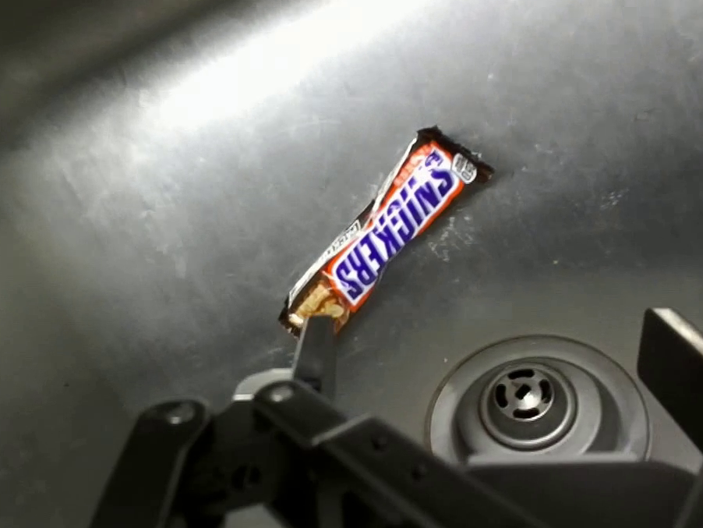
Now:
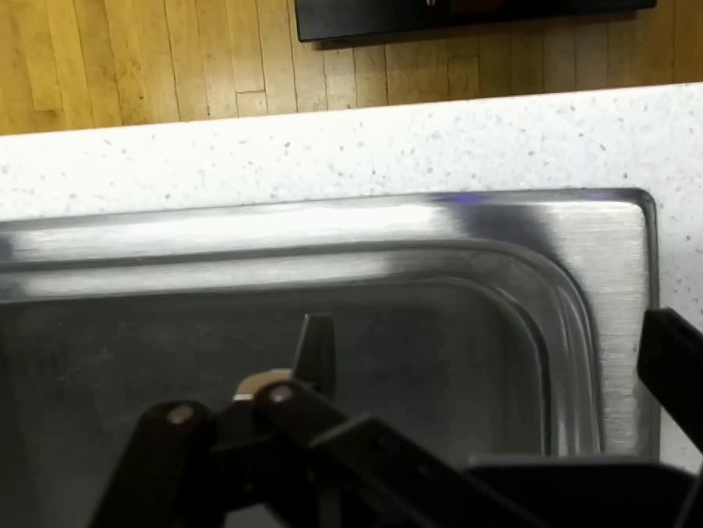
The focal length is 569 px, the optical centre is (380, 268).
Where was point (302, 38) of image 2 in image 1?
out of view
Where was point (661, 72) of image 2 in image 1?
out of view
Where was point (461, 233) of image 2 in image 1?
out of view
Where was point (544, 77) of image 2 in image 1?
out of view
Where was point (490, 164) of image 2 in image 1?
out of view
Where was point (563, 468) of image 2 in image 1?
on the gripper
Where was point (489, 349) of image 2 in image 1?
out of view
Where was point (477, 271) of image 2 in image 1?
out of view
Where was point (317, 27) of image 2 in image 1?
out of view
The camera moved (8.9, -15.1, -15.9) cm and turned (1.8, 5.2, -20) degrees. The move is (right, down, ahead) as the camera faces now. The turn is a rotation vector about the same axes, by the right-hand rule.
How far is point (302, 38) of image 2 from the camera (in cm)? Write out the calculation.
Match in image 1: out of view, so can't triangulate
Depth by eye ≈ 108.8 cm
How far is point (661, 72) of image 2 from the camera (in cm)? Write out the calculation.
Match in image 1: out of view, so can't triangulate
Depth by eye ≈ 106.7 cm
